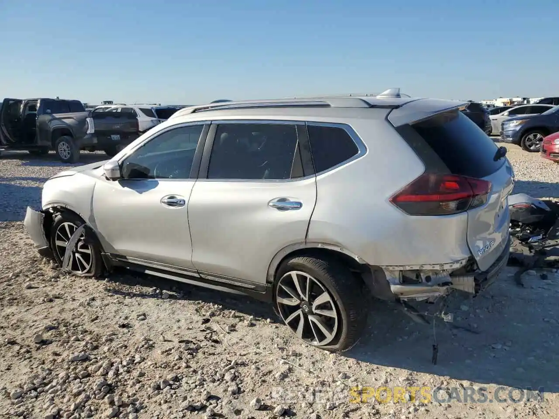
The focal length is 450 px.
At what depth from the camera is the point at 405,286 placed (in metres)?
2.90

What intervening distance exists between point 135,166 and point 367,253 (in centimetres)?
225

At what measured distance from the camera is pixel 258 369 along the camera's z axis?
3105 millimetres

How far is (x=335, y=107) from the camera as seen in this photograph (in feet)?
10.6

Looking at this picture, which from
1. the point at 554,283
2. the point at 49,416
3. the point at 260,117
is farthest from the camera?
the point at 554,283

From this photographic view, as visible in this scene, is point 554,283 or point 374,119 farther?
point 554,283

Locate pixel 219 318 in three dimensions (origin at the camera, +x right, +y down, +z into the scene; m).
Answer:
(-0.51, 0.93, 3.84)

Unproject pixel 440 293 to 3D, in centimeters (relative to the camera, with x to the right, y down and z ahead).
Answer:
(103, 54, 289)

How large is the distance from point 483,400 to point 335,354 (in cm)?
99

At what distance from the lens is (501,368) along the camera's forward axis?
3.02 meters

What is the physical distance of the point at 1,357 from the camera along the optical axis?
331cm

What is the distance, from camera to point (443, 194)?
2.74 metres

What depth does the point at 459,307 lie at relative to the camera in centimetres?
384

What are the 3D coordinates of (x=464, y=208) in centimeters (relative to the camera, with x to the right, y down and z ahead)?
(114, 0, 280)

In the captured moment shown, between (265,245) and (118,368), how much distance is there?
132 centimetres

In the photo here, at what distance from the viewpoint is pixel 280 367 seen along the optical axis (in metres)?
3.11

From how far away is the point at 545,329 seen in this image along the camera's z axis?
136 inches

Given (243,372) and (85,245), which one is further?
(85,245)

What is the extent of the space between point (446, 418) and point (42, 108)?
14.8 m

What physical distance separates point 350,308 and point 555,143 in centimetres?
955

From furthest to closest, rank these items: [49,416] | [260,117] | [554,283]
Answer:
1. [554,283]
2. [260,117]
3. [49,416]

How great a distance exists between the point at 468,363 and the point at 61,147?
43.9 feet

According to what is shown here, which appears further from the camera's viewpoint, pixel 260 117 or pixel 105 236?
pixel 105 236
